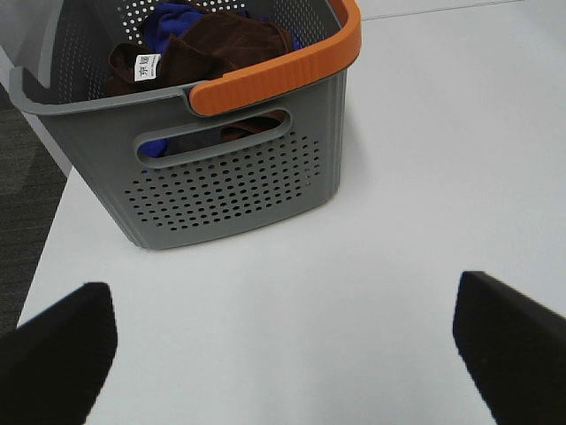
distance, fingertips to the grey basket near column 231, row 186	27 centimeters
